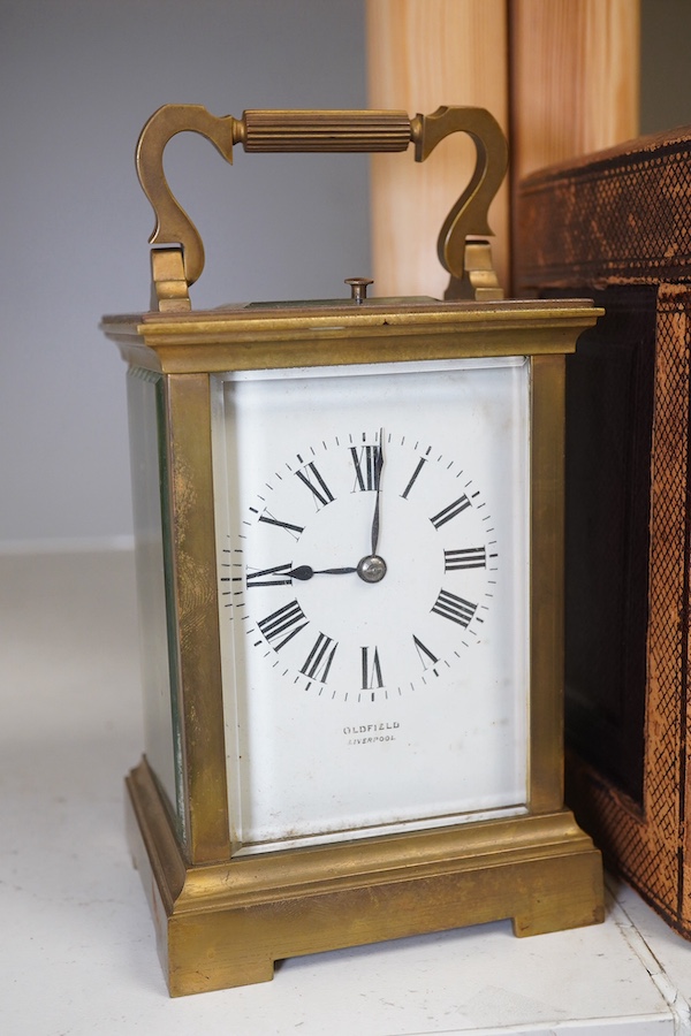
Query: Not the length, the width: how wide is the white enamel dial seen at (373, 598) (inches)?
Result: 2.5 in
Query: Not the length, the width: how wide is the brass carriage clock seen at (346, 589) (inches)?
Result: 3.5 in
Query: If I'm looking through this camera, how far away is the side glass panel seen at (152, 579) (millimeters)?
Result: 428 mm
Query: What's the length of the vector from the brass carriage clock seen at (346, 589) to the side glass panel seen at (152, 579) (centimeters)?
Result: 5.0 cm
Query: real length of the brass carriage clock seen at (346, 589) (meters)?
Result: 0.174 m
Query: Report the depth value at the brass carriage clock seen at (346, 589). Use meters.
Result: 0.403 m
